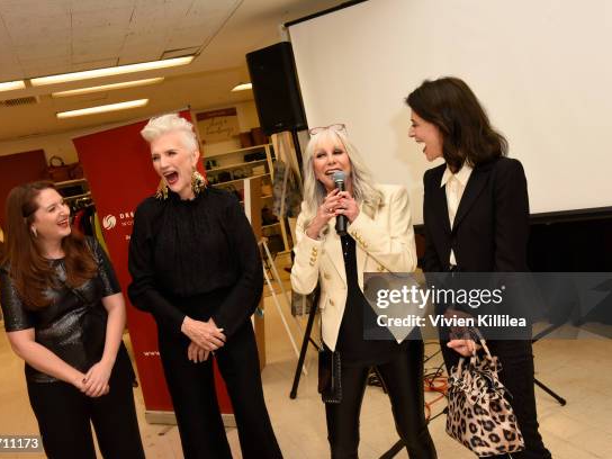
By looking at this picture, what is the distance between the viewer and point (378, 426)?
127 inches

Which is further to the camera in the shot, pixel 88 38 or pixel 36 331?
pixel 88 38

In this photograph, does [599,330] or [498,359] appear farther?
[599,330]

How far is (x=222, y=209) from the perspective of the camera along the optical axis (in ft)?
7.47

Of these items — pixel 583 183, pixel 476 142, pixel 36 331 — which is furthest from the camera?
pixel 583 183

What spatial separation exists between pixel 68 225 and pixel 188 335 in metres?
0.68

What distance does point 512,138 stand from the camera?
3.39 metres

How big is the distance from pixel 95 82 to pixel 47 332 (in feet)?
13.1

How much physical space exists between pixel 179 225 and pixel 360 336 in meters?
0.86

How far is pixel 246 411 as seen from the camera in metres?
2.31

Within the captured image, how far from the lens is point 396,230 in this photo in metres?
1.95

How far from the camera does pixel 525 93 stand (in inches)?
128

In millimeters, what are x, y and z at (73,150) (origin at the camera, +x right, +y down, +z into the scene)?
(-4424, -1511, 10433)

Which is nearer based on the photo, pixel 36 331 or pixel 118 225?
pixel 36 331

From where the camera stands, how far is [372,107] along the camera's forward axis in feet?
12.6

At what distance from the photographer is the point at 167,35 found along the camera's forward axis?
167 inches

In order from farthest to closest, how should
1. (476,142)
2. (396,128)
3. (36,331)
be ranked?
(396,128) > (36,331) > (476,142)

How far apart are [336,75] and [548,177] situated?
5.23 ft

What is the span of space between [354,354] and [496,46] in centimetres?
223

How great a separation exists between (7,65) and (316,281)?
11.5 feet

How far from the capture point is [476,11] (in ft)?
10.8

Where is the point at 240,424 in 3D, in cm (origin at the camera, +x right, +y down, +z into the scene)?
(-28, 83, 235)

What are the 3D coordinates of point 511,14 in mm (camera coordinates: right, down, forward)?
(1180, -1238, 3168)
